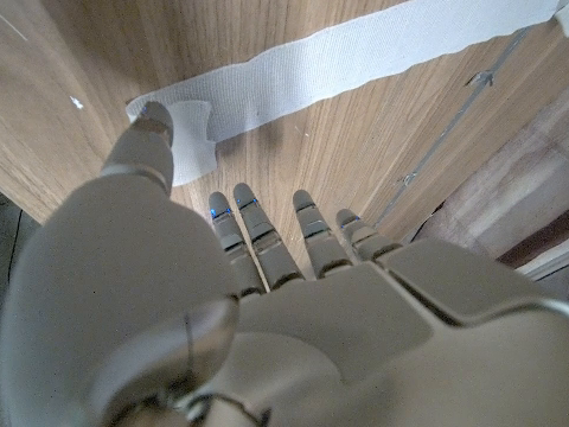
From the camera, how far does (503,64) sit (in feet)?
1.112

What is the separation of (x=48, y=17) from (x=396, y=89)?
26.5 centimetres

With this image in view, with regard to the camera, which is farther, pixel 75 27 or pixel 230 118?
pixel 230 118

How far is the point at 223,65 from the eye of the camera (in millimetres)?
158

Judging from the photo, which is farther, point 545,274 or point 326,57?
point 545,274

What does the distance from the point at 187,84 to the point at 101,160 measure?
0.073m

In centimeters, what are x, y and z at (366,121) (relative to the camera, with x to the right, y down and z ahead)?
(8.1, -8.5, 28.4)

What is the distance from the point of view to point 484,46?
29.0cm

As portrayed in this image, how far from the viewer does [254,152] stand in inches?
9.02

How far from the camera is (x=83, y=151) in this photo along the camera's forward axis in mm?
147

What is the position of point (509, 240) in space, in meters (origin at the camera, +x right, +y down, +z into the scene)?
(0.483, 0.055, 0.654)

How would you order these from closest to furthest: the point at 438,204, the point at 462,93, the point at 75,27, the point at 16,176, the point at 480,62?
the point at 75,27
the point at 16,176
the point at 480,62
the point at 462,93
the point at 438,204

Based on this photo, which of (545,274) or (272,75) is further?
(545,274)

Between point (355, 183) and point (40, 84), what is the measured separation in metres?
0.349

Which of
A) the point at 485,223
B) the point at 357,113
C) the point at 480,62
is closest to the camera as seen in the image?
the point at 357,113

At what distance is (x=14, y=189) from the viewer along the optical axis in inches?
5.55

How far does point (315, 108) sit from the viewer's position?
0.230 meters

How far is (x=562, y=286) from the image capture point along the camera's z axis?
598mm

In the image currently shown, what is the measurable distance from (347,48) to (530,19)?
21.8cm

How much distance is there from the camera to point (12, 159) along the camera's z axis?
12.8cm

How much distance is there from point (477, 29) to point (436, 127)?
13.0cm

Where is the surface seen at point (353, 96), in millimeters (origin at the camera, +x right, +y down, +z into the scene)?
(58, -94, 244)

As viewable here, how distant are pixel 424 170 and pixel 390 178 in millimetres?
90
